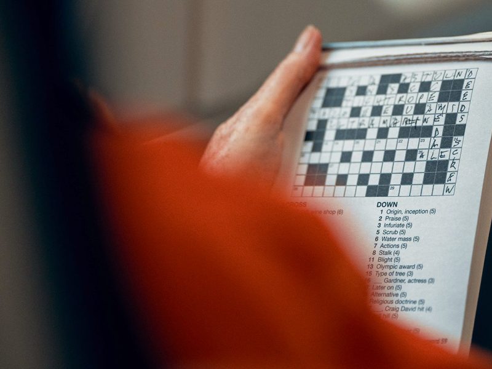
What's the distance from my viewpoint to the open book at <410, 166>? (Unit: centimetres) Approximately 56 centimetres
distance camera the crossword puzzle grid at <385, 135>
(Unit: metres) Approximately 0.58 metres
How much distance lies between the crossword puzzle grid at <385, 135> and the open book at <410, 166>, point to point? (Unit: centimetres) Approximately 3 centimetres
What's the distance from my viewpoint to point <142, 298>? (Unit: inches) Approximately 16 inches
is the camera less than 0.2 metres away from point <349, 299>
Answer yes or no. No
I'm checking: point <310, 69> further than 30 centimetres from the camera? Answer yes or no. Yes
